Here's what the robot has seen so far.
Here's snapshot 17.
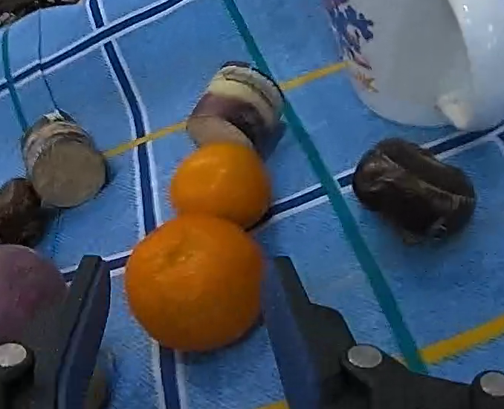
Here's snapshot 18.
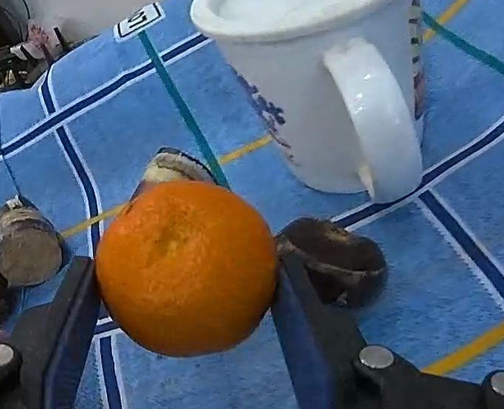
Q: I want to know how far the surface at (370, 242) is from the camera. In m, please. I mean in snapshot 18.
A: Looks like 0.164 m.
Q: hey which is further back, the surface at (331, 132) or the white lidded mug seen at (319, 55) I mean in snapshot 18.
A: The surface at (331, 132) is further.
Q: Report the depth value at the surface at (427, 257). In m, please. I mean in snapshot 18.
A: Roughly 0.174 m.
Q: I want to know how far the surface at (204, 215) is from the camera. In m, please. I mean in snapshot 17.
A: That's 0.152 m.
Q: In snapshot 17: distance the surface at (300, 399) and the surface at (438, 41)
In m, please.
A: Estimated: 0.132 m.
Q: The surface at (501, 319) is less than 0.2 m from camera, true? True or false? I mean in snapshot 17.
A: true
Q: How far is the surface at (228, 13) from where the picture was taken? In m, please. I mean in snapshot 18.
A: 0.172 m or so.
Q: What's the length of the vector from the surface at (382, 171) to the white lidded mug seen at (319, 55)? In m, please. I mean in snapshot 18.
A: That's roughly 0.044 m.
